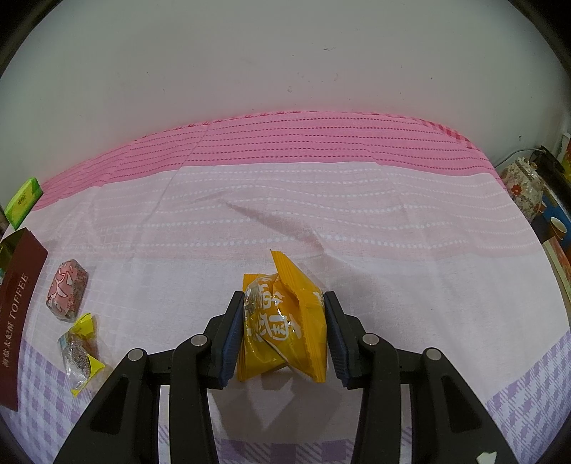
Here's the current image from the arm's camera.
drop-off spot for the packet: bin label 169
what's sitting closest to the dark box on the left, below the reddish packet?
a small clear packet with yellow ends

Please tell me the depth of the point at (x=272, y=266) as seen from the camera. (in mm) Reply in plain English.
142 millimeters or so.

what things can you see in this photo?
a few small wrapped packets, a dark box, a bright green item, a cloth and black gripper fingers

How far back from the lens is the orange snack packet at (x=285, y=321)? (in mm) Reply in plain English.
The camera is 84 millimeters from the orange snack packet at (x=285, y=321).

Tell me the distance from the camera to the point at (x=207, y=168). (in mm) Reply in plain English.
Roughly 223 millimeters from the viewpoint.

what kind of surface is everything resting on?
it's a table covered with a pale pink cloth that has striped and checkered parts.

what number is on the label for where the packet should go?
169

